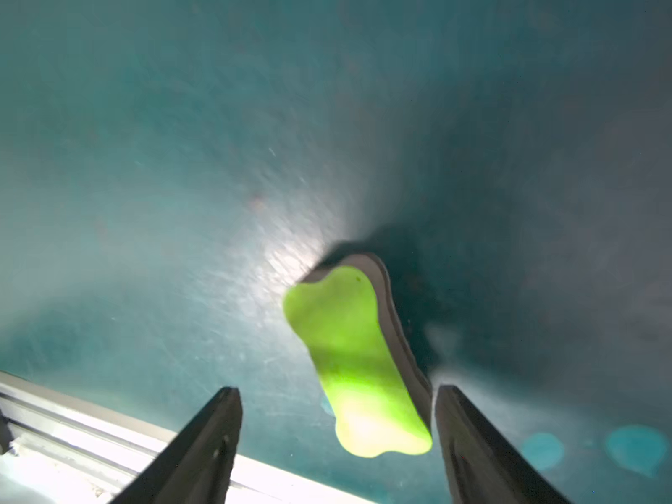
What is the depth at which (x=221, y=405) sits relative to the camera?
82 millimetres

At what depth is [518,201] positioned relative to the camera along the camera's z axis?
94mm

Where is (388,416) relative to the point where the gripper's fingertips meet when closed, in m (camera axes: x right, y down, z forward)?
(0.016, 0.002, 0.003)

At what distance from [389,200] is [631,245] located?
7.3cm

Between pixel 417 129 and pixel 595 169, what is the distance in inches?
2.07

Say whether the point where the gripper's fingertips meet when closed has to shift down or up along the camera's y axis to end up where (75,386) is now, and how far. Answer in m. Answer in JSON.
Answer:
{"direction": "down", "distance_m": 0.046}

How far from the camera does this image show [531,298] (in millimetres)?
100

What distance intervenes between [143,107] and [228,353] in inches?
4.72

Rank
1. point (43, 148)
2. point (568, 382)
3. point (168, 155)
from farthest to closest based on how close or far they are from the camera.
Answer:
point (43, 148) → point (168, 155) → point (568, 382)

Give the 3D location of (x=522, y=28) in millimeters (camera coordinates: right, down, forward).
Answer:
(53, -60, 82)

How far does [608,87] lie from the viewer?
0.263 feet

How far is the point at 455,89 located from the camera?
90 mm

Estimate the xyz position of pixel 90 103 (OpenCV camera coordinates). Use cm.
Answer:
(-12.2, -6.8, 13.4)

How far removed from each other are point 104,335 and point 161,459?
163 mm

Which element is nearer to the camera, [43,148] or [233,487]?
[43,148]

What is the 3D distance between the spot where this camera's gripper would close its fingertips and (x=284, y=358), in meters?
0.05

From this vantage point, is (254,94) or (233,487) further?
(233,487)

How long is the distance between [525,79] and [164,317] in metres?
0.19

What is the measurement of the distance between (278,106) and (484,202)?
8.2 cm

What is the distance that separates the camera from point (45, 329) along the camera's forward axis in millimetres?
202

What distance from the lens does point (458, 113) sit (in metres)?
0.09

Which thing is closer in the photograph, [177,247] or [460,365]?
[460,365]

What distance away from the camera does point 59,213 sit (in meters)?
0.16

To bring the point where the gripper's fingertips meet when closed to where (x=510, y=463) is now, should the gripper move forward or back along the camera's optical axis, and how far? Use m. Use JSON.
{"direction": "back", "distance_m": 0.029}

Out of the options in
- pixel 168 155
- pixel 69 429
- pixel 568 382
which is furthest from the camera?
pixel 69 429

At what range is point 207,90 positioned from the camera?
115mm

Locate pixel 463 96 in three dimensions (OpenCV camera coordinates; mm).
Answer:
(40, -46, 90)
